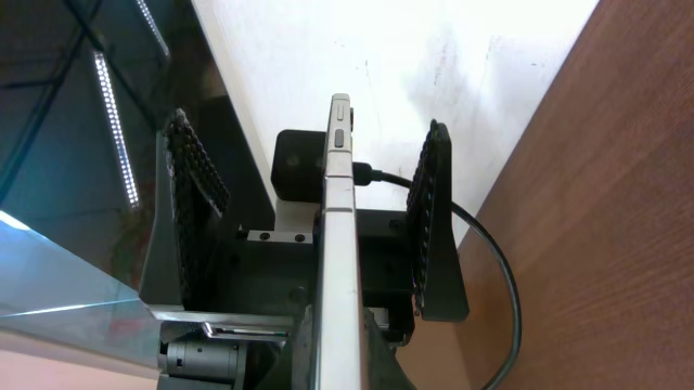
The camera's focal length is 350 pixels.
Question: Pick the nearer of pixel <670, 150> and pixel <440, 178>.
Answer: pixel <440, 178>

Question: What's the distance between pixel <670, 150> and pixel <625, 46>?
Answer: about 10.4 centimeters

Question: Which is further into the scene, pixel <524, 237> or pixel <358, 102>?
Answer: pixel <524, 237>

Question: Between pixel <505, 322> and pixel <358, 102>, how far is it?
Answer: about 47.0 centimeters

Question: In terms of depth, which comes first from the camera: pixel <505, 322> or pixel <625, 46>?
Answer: pixel <625, 46>

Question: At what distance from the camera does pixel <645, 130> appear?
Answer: about 30.5 centimeters

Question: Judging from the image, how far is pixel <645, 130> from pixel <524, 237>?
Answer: about 24.7 centimeters

